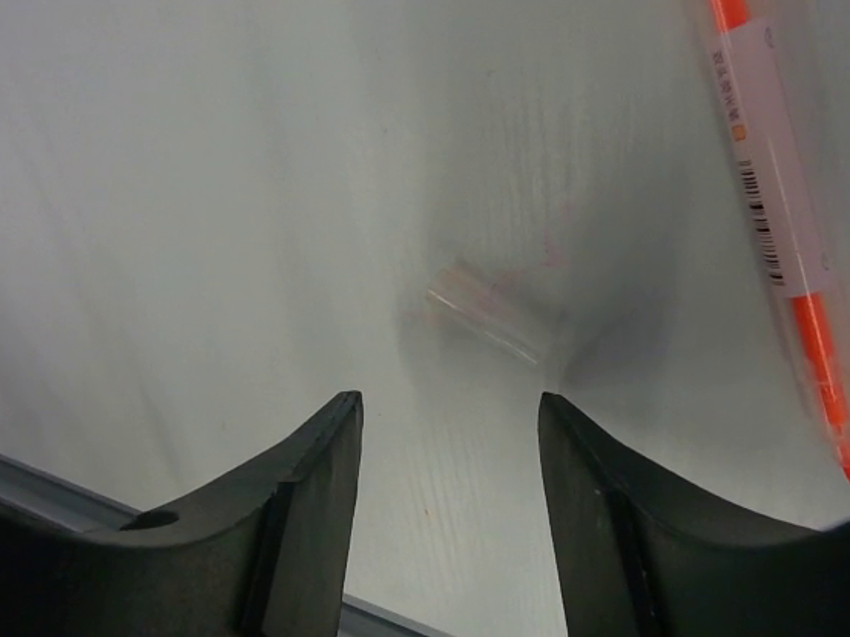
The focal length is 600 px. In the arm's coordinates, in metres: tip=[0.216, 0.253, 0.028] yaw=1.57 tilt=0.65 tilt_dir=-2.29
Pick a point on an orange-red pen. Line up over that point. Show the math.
Orange-red pen: pixel (746, 71)
Spot straight below the gripper: (483, 376)
Error right in the picture ≈ 0.052 m
Error up in the picture ≈ 0.077 m
Picture right, in the arm's axes = (cos(yaw), sin(yaw)) = (cos(1.57), sin(1.57)) = (0.001, 1.000)
Picture up, in the arm's axes = (-sin(yaw), cos(yaw)) = (-1.000, 0.001)
Move = error right × picture right + error up × picture up = 0.052 × (0.001, 1.000) + 0.077 × (-1.000, 0.001) = (-0.077, 0.052) m
Target = tip + move = (0.216, 0.253) + (-0.077, 0.052) = (0.139, 0.305) m
Length of the move = √((-0.077)² + 0.052²) = 0.093 m
Already lined up (within 0.02 m)? 0.093 ≥ 0.02, so no
